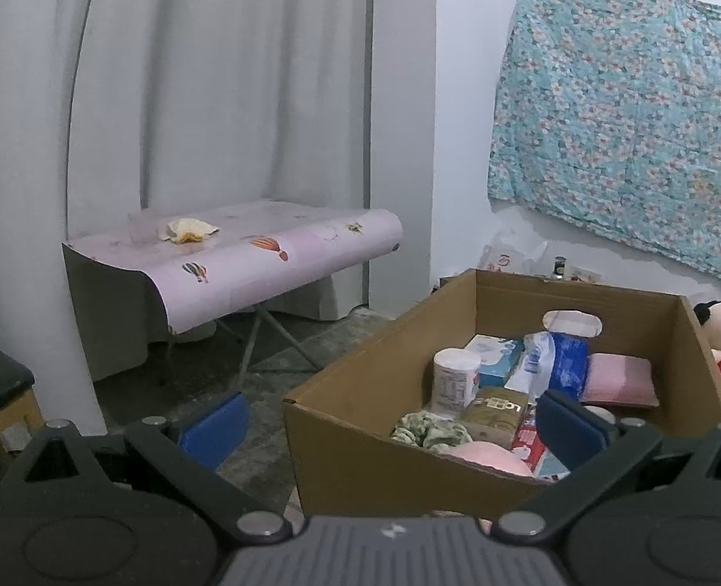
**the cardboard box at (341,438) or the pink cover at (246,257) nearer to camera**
the cardboard box

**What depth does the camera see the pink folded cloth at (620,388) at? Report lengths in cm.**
roughly 43.2 centimetres

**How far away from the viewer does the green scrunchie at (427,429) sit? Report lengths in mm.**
roughly 389 millimetres

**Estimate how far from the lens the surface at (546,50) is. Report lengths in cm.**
roughly 174.1 centimetres

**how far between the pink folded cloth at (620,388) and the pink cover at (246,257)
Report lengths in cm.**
roughly 72.6 centimetres

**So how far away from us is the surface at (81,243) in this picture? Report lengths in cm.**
roughly 95.2 centimetres

